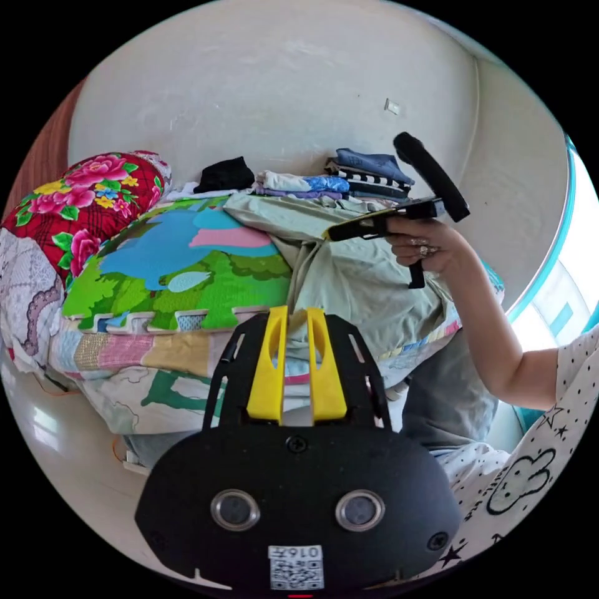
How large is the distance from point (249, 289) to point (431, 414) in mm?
624

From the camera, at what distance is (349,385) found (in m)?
0.07

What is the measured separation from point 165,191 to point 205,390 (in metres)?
1.19

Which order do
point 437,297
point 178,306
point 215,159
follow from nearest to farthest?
1. point 178,306
2. point 437,297
3. point 215,159

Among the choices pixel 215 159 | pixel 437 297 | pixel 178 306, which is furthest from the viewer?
pixel 215 159

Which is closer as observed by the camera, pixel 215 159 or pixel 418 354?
pixel 418 354

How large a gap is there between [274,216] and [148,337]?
524 mm

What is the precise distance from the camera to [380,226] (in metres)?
0.20

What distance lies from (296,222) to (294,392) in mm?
498

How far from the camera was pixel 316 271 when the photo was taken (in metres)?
0.33

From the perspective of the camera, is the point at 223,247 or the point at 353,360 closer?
the point at 353,360

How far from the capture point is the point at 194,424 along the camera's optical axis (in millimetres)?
162

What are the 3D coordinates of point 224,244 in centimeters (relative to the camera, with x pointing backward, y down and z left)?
(-39.1, -15.0, 19.1)

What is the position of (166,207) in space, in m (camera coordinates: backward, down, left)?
(-0.599, -0.459, 0.638)

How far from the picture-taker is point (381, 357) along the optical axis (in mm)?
336

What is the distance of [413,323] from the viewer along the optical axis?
346mm

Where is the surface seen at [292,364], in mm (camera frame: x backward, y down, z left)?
(-273, 94, 16)

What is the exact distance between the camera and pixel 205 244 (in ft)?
1.26

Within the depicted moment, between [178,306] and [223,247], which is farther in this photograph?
[223,247]

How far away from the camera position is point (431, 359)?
0.50 m

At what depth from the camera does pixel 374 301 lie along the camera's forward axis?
0.33m

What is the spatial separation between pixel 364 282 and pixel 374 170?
91.4 cm

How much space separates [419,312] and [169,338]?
49.0 centimetres
